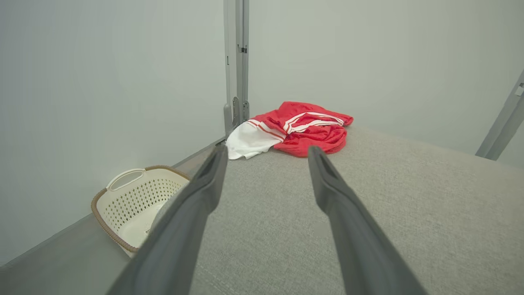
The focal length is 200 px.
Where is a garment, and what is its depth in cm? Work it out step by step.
Position in the image: (299, 126)
Opposite edges: (233, 131), (343, 127)
Size in pixels = √((343 - 233)² + (131 - 127)²) = 110 px
Real size ≈ 24.8 cm
Distance from the camera = focal length × real size / size in pixels = 200 × 24.8 / 110 = 45.1 cm
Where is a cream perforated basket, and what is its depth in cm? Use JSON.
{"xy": [126, 205], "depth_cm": 62.8}
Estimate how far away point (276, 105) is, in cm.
99.8
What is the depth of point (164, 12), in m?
0.595
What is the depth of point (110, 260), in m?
0.523
